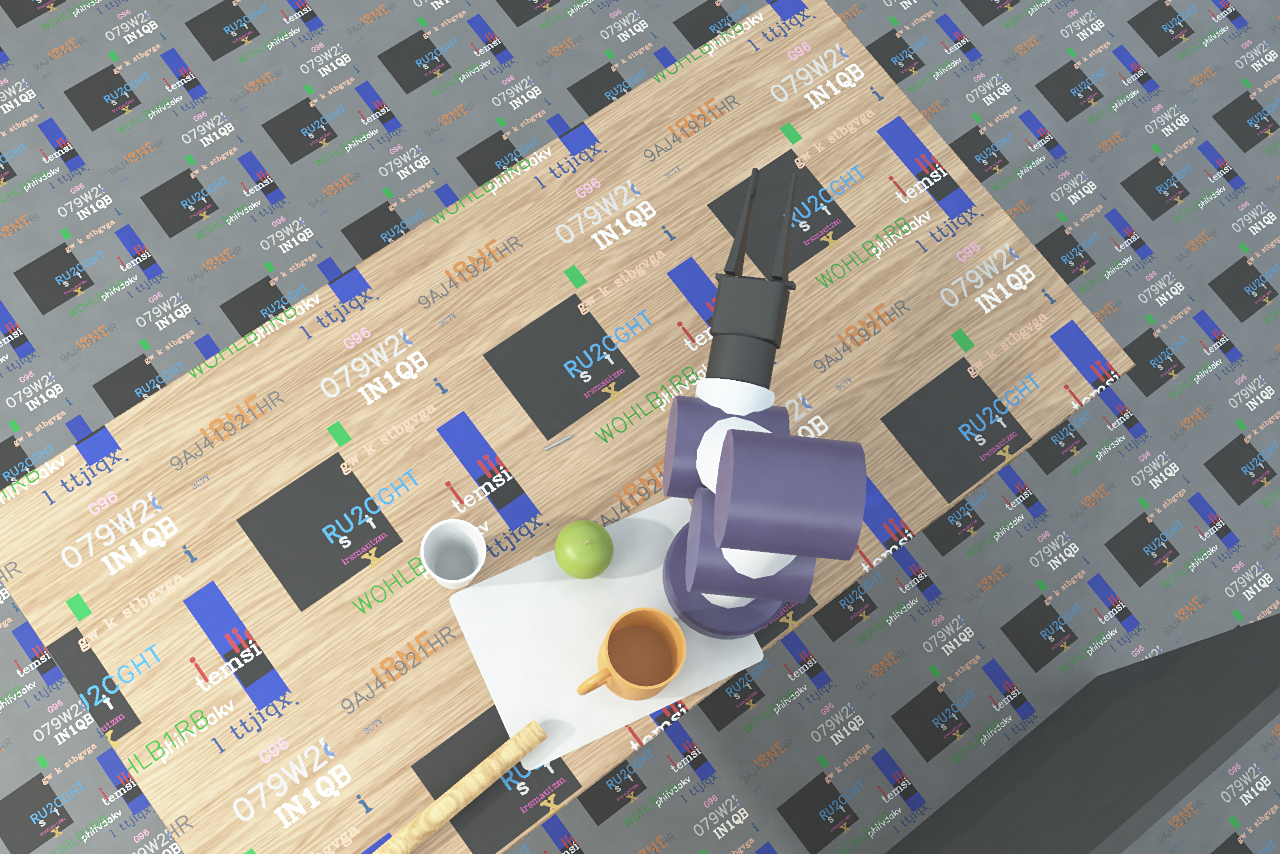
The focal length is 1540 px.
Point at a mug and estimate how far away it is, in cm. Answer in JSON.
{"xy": [638, 655], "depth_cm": 170.5}
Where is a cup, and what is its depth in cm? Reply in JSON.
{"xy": [453, 552], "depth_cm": 171.8}
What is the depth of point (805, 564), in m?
1.53
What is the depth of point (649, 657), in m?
1.71
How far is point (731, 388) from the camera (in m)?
1.61
